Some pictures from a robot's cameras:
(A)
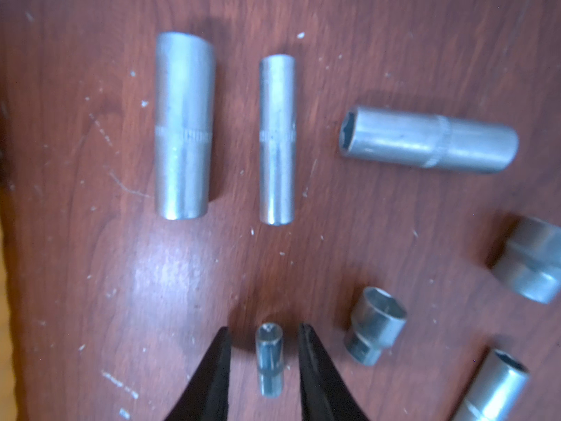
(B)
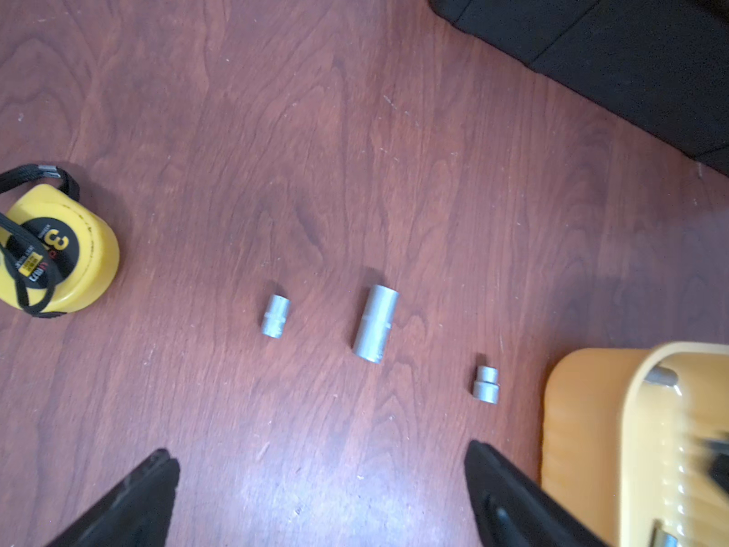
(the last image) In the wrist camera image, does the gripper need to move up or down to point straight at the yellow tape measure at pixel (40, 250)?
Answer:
up
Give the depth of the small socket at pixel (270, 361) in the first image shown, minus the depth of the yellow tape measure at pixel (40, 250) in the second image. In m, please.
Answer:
-0.057
